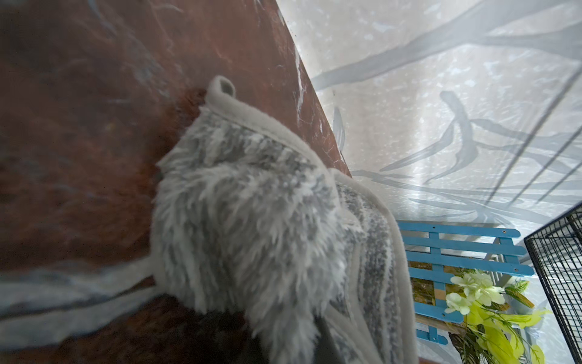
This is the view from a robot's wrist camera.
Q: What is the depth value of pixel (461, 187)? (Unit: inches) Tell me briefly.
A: From where the picture was taken, pixel (461, 187) is about 15.1 in away.
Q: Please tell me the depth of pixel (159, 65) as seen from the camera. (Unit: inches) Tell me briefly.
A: Pixel (159, 65) sits 3.0 in from the camera.
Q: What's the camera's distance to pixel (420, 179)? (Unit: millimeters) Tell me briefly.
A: Relative to the camera, pixel (420, 179) sits at a depth of 387 mm.
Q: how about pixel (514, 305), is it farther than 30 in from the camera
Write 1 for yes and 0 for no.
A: 0
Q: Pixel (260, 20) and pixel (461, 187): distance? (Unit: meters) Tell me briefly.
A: In the real scene, pixel (260, 20) and pixel (461, 187) are separated by 0.437 m, point to point.
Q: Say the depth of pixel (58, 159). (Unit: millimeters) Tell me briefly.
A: The camera is separated from pixel (58, 159) by 54 mm.
